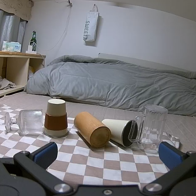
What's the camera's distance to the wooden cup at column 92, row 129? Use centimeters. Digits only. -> 40.4
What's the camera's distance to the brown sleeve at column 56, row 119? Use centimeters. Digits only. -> 44.5
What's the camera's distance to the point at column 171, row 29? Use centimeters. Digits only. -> 141.6
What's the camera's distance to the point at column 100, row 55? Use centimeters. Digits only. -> 151.9
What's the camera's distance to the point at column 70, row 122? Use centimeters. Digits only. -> 57.6
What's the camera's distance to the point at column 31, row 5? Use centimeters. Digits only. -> 144.7
